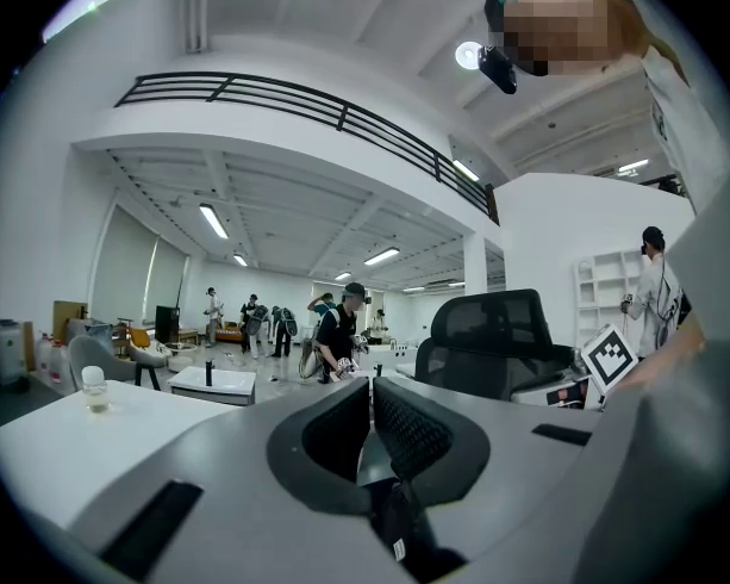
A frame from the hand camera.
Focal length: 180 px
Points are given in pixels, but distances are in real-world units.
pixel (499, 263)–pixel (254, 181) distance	5.2 metres
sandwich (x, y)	not visible
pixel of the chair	(486, 333)
